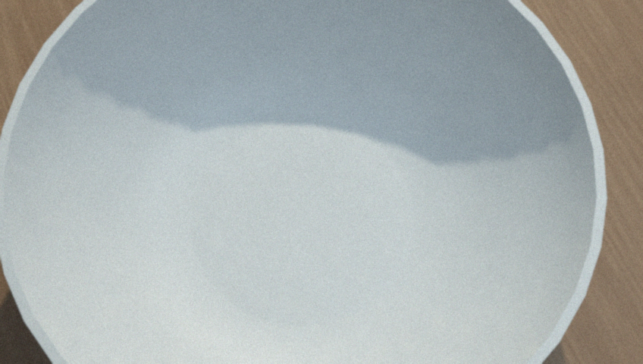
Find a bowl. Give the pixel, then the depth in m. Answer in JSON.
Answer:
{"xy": [300, 184], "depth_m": 0.370}

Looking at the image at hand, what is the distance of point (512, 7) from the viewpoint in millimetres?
350

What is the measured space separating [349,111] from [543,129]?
0.070 m

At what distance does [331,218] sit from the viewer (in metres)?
0.364

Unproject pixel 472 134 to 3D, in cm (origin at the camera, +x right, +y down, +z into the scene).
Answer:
(5.1, -1.6, 36.7)

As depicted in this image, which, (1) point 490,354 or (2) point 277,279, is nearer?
(1) point 490,354

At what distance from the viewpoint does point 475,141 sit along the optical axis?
36.6 cm

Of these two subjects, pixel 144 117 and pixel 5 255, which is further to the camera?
pixel 144 117

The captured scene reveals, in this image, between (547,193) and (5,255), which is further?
(547,193)

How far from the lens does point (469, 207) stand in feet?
1.185

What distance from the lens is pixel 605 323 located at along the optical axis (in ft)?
1.158

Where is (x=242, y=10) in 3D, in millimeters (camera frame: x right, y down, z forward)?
(-27, -60, 377)

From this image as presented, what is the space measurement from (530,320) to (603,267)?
2.10 inches

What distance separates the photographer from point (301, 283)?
35.5 centimetres

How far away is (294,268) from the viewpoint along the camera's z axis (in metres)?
0.357

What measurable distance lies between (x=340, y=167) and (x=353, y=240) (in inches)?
1.07

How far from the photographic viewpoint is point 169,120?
374 millimetres

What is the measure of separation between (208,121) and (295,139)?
0.031m
